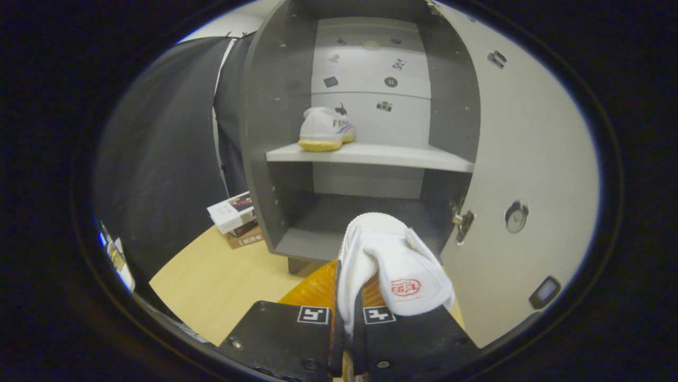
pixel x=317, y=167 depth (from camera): 52.8 cm
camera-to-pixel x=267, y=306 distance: 6.6 cm
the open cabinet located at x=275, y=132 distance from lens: 28.5 cm
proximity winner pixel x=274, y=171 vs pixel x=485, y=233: Pixel x=485, y=233
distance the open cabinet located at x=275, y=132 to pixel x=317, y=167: 25.0 cm
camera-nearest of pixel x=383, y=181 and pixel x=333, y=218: Pixel x=333, y=218
